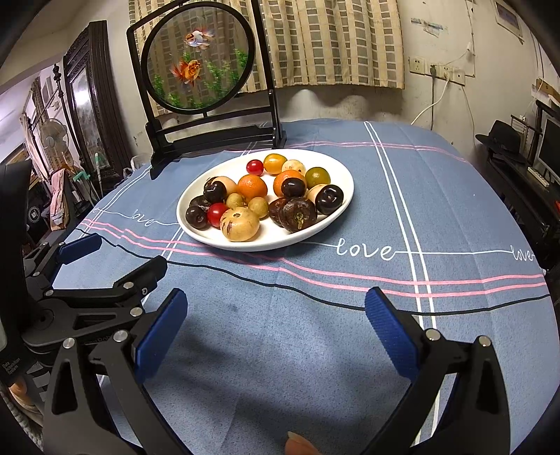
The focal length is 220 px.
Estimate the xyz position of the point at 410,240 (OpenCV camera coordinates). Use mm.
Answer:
(152, 14, 213)

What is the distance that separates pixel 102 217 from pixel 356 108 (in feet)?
3.685

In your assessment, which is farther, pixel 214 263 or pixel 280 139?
pixel 280 139

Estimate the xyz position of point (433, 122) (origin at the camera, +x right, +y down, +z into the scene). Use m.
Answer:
(0.793, -0.541, 0.782)

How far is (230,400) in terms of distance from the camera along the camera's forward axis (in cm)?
12.7

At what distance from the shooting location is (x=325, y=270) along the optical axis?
0.216 metres

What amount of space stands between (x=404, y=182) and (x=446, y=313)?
216 millimetres

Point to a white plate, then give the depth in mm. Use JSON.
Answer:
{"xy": [343, 175], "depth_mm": 299}

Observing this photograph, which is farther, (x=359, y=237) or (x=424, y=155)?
(x=424, y=155)

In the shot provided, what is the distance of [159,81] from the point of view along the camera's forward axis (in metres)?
0.387

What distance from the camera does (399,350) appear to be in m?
0.068

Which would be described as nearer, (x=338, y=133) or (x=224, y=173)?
(x=224, y=173)

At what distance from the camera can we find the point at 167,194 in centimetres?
39.6

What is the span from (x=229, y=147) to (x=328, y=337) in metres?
0.511

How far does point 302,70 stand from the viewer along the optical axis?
0.820m

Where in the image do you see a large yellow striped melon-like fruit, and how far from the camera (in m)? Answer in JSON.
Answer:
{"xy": [240, 224], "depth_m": 0.234}

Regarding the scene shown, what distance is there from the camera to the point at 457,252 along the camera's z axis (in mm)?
180

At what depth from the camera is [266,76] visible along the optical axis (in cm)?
37.4

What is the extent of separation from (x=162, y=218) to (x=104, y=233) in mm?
150

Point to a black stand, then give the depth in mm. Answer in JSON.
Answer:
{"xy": [197, 60], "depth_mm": 355}
